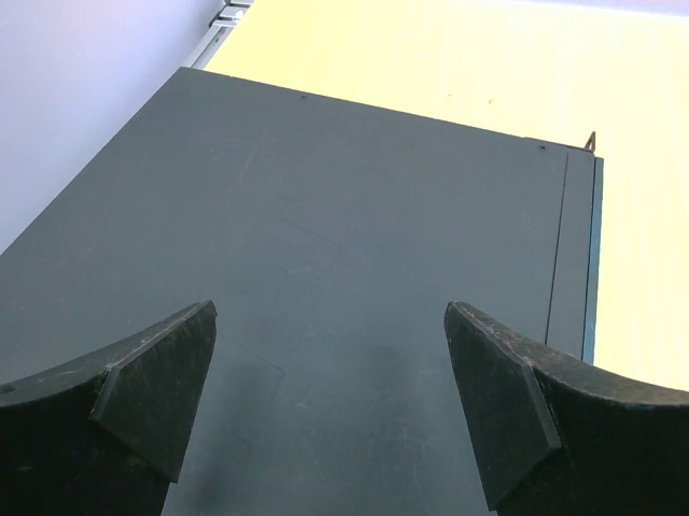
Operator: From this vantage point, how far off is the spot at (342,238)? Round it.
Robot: 22 cm
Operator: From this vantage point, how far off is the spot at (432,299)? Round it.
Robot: 20 cm
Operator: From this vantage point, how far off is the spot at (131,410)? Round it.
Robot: 9 cm
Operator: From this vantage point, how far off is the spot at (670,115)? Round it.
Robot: 33 cm
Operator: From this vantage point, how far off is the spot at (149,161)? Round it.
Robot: 26 cm
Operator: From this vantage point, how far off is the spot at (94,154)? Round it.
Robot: 36 cm
